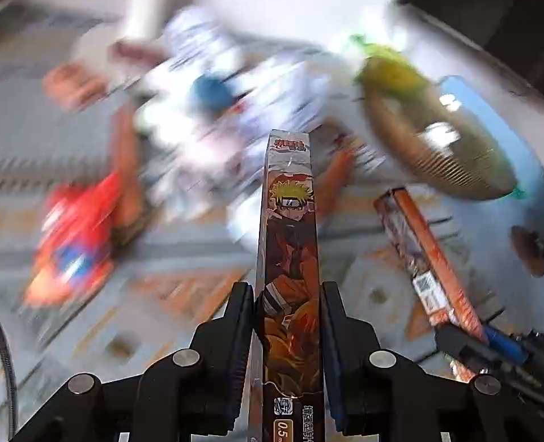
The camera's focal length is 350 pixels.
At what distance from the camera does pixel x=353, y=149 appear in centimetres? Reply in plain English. Roughly 39.1 cm from the viewpoint.
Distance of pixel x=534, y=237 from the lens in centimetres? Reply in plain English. 44.2 cm or so.
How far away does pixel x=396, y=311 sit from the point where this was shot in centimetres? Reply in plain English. Somewhere near 27.1 cm.
